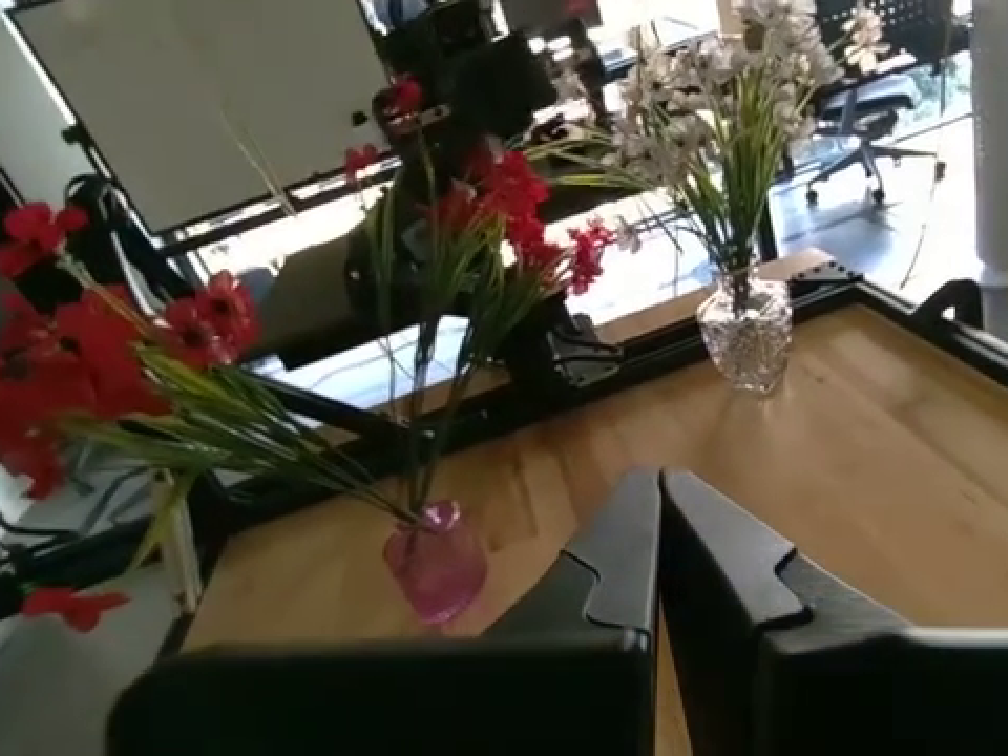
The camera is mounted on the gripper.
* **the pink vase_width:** 6.8 cm
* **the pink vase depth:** 50.5 cm
